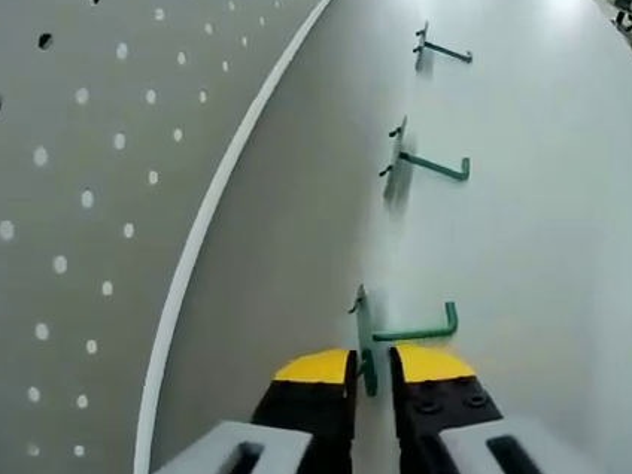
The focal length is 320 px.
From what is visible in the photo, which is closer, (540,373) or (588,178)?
(540,373)

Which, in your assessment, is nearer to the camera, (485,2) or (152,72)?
(152,72)

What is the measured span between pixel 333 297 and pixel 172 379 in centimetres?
9.5

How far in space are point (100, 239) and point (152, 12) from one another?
0.304 ft

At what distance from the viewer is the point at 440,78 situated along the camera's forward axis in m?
0.183

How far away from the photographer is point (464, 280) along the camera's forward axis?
12.9cm

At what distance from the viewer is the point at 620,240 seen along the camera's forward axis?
0.112 m

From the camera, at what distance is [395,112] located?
177 millimetres

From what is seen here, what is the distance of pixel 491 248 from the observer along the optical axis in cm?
13.2

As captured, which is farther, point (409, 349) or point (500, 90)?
point (500, 90)

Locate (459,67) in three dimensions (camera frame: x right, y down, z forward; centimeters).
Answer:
(10.0, -12.1, 18.4)

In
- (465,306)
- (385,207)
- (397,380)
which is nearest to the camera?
(397,380)

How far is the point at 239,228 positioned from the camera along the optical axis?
165 mm

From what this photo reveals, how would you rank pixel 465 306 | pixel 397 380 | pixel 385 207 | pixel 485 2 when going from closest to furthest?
pixel 397 380 < pixel 465 306 < pixel 385 207 < pixel 485 2

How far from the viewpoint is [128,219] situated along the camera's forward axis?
0.384ft

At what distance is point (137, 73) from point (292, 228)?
0.341 feet

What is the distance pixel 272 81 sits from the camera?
0.676 ft

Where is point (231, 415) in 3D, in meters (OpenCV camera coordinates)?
(-0.042, 0.083, 0.127)

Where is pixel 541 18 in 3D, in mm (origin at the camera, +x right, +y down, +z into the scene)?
(223, -221, 200)

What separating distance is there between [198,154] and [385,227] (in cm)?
10.3

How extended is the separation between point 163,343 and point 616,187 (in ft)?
0.889

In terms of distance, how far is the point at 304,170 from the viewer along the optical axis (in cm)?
17.2

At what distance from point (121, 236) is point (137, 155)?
0.034m
